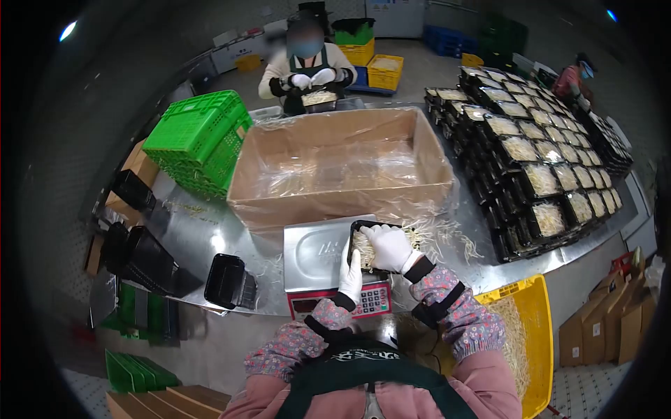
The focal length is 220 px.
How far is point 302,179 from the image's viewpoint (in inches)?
34.45

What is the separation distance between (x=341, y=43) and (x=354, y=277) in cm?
267.4

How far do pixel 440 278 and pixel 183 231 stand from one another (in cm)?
104.1

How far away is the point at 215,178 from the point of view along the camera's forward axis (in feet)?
2.472

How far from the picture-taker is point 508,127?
0.569 metres

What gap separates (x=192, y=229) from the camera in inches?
31.67

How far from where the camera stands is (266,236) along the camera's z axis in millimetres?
775

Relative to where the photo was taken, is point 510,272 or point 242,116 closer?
point 510,272

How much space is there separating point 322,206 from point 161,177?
3.768ft

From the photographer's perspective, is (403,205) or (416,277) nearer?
(416,277)

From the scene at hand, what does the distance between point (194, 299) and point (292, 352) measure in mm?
602

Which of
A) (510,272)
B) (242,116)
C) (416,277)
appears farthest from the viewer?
(242,116)

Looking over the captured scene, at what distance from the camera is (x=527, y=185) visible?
463 mm

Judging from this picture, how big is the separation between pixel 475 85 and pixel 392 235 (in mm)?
955

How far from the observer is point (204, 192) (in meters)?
0.904

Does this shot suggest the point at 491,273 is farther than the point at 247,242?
No

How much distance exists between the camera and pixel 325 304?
411mm

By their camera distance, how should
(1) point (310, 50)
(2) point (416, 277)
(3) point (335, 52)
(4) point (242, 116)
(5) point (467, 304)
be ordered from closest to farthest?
(5) point (467, 304) → (2) point (416, 277) → (4) point (242, 116) → (1) point (310, 50) → (3) point (335, 52)

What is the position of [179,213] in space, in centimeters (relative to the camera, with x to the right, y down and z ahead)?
(-82.8, 3.0, 85.4)

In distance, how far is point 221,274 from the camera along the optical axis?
25.27 inches

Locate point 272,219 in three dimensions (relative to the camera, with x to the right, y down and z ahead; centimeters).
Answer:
(-24.1, 4.1, 70.2)

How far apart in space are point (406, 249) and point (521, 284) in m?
0.509

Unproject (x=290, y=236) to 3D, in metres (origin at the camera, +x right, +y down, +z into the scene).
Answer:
(-0.165, 0.092, 0.650)
